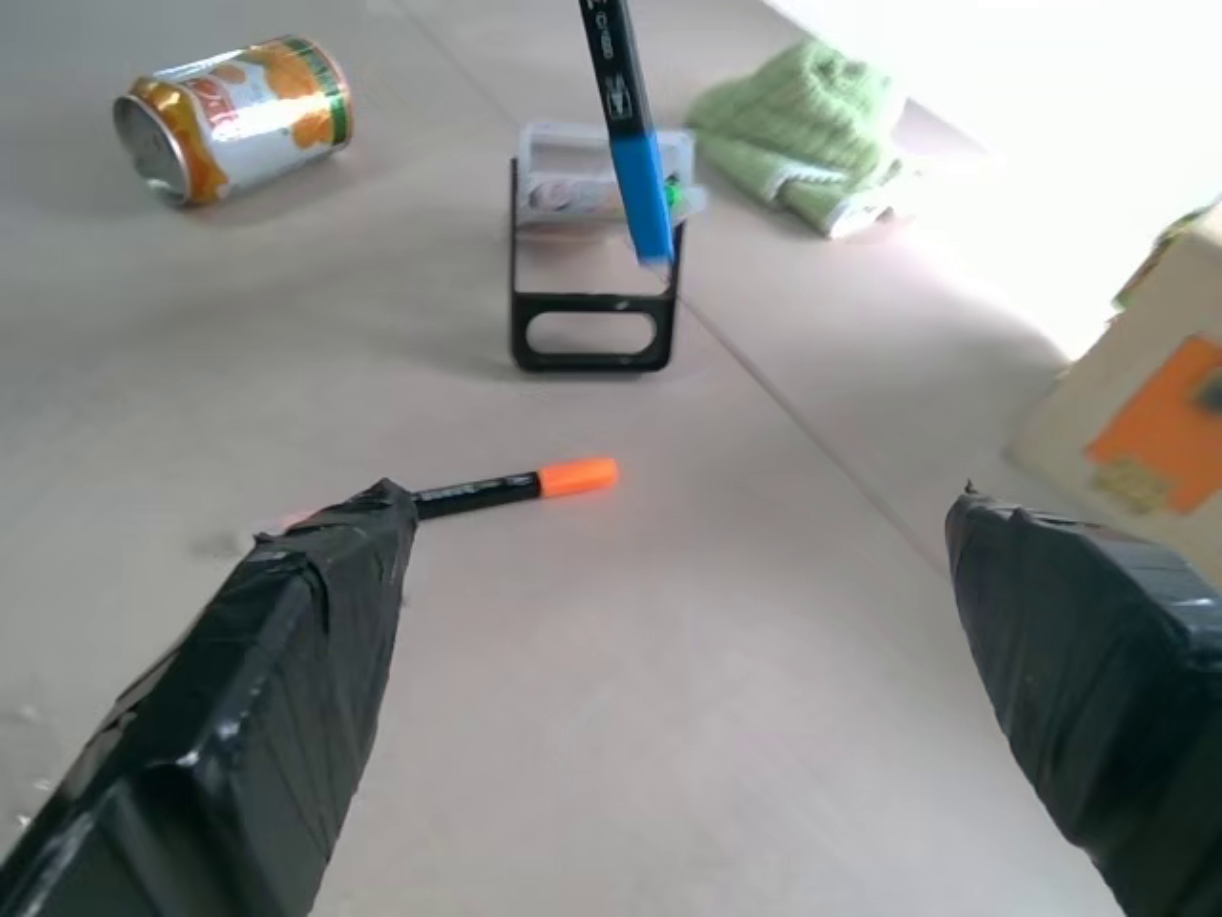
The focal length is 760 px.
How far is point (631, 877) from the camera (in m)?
0.205
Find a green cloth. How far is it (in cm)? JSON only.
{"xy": [799, 128], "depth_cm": 45.4}
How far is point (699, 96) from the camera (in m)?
0.497
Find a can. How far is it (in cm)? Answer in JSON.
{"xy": [218, 125], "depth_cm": 34.6}
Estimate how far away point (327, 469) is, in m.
0.275
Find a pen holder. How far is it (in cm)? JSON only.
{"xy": [659, 306], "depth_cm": 31.8}
